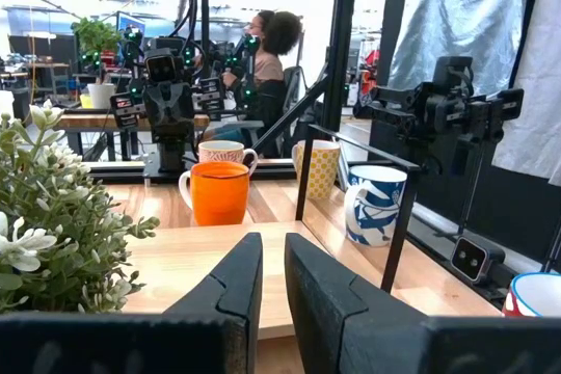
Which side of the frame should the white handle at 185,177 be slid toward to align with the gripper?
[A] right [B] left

[A]

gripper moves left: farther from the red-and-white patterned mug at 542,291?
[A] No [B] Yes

[B]

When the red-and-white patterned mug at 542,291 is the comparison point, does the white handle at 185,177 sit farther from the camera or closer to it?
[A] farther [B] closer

[A]

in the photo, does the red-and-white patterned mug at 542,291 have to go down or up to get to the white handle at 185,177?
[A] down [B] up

[B]

